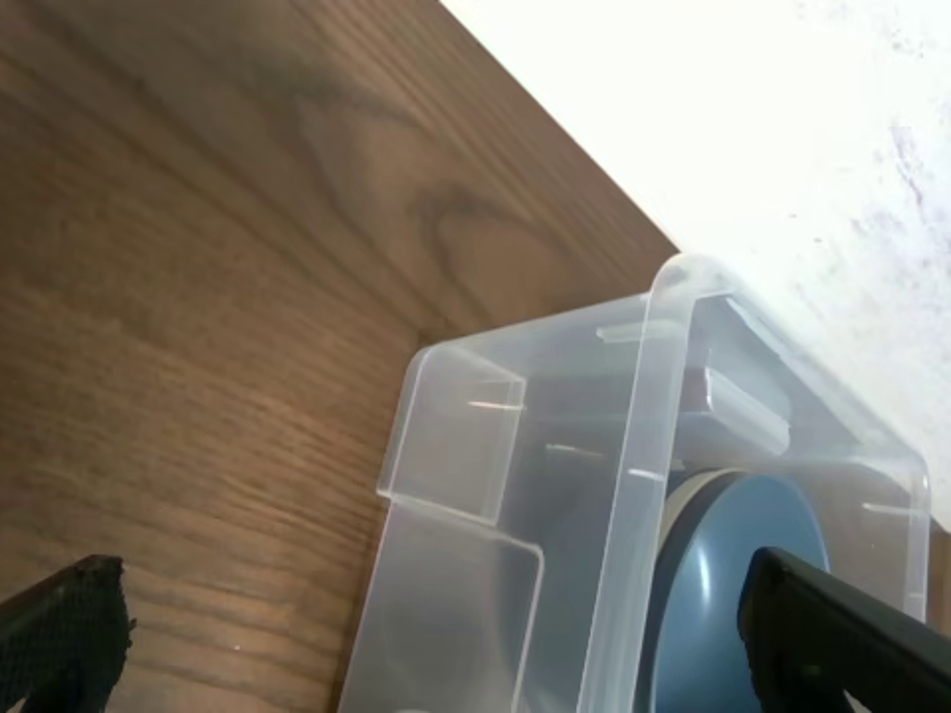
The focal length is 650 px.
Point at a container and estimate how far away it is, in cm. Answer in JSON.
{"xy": [674, 349], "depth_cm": 18.5}
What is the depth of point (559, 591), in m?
0.20
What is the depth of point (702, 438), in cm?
29.2
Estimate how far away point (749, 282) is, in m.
0.47
